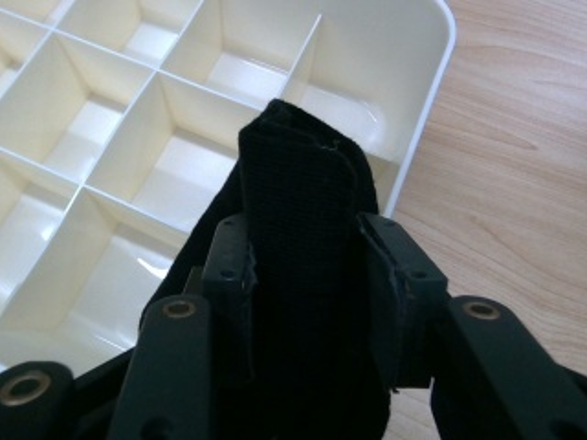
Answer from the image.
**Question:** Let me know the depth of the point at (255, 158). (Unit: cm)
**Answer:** approximately 8.3 cm

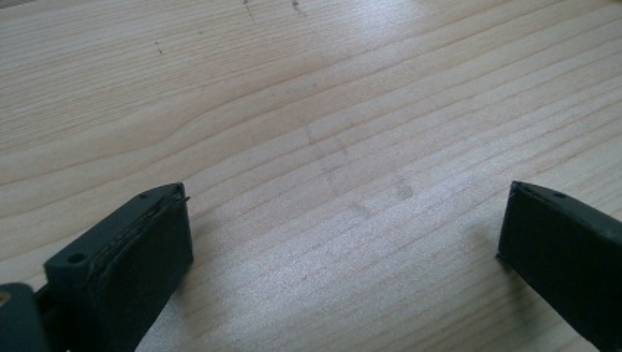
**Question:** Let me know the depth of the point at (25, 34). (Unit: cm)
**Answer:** approximately 14.1 cm

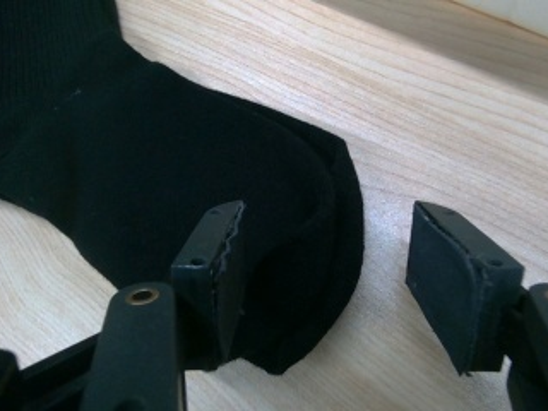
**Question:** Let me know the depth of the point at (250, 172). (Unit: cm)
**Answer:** approximately 13.0 cm

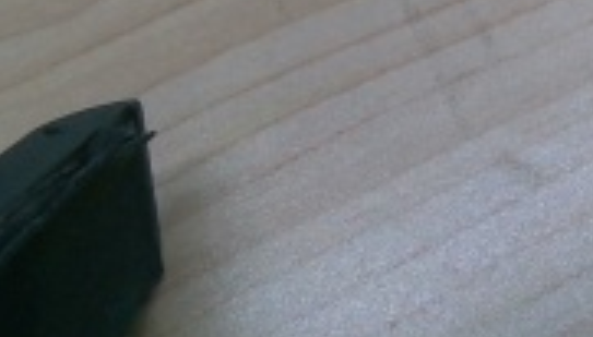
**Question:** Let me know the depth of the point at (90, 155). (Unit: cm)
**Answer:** approximately 7.9 cm

